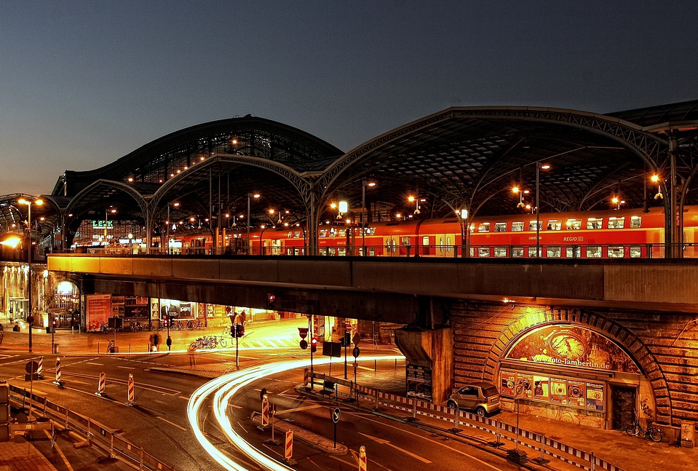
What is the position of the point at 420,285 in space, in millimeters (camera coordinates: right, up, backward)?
(3282, -2310, -25746)

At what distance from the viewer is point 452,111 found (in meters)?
35.8

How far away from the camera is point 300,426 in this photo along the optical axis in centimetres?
2402

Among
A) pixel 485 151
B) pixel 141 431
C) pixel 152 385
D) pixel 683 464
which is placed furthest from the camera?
pixel 485 151

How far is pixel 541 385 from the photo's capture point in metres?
25.6

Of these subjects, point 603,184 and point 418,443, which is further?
point 603,184

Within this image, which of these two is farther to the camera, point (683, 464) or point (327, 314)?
point (327, 314)

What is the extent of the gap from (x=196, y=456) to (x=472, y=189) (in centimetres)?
4087

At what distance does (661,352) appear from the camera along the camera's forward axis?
73.1ft

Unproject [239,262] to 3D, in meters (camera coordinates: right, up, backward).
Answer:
(-6.72, -1.66, -34.37)

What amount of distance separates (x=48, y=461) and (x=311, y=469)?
8.25m

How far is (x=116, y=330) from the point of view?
188 feet

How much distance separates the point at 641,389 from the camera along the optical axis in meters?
22.9

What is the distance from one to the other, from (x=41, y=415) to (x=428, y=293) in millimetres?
17092

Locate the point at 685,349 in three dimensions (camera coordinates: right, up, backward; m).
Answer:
(13.08, -4.43, -21.78)

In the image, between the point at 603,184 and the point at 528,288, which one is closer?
the point at 528,288

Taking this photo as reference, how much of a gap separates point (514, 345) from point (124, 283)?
123ft

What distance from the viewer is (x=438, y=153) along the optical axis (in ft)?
165

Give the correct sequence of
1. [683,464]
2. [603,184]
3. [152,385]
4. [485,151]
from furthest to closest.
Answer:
1. [603,184]
2. [485,151]
3. [152,385]
4. [683,464]

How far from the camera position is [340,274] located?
94.5ft

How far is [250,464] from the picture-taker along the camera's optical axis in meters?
19.2

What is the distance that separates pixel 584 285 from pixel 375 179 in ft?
133

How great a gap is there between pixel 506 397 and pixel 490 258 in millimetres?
7760
